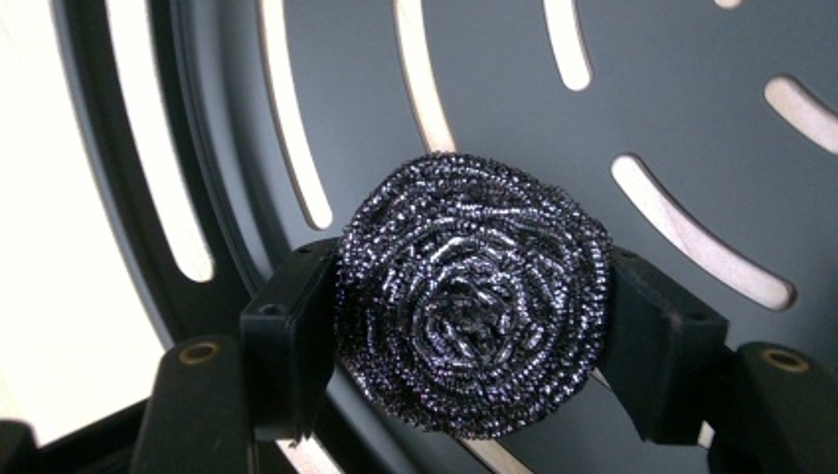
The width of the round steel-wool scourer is 4.5 centimetres.
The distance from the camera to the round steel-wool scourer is 6.7 centimetres.
